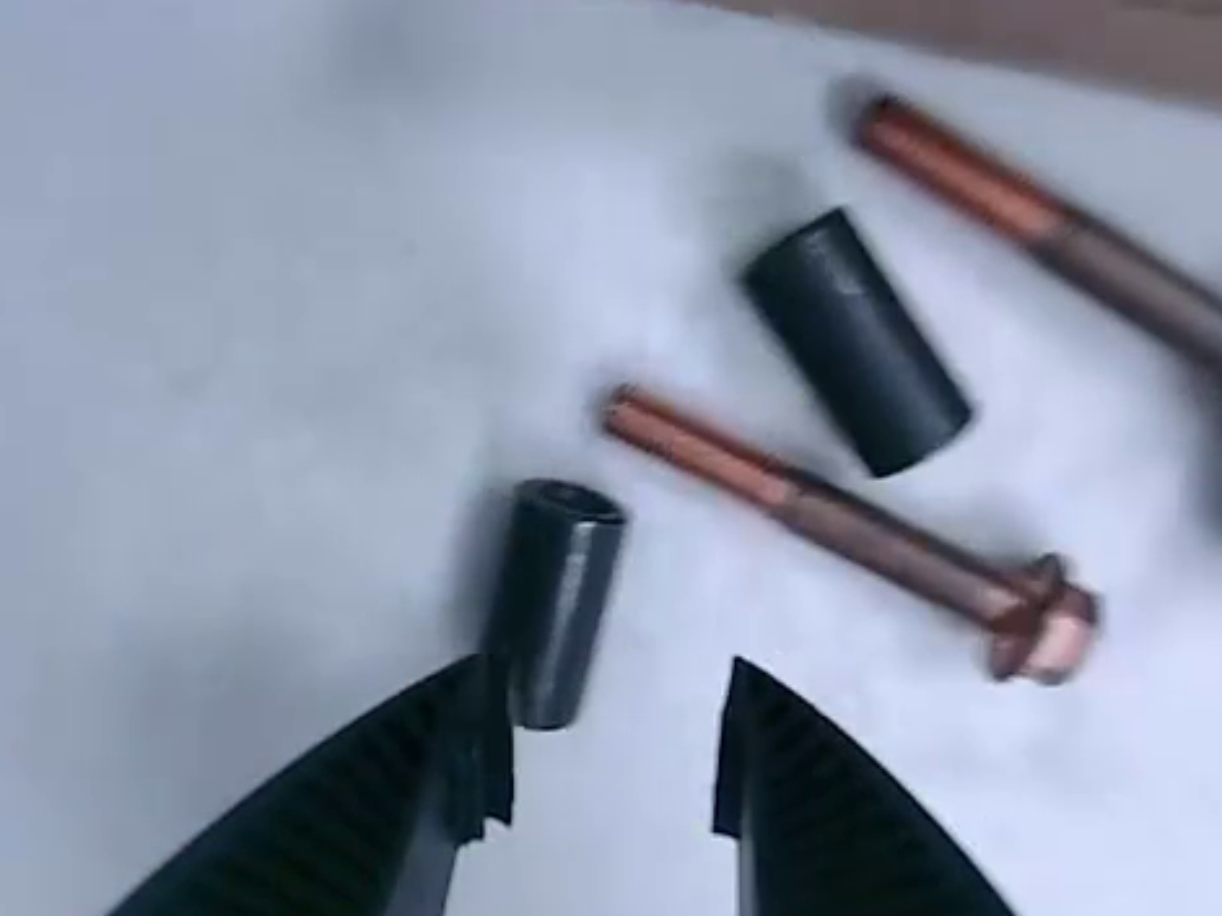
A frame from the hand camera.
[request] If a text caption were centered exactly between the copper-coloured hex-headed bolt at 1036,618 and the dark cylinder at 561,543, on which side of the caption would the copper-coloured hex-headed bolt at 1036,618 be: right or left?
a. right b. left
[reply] a
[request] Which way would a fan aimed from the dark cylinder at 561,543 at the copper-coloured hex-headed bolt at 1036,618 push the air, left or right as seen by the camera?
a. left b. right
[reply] b
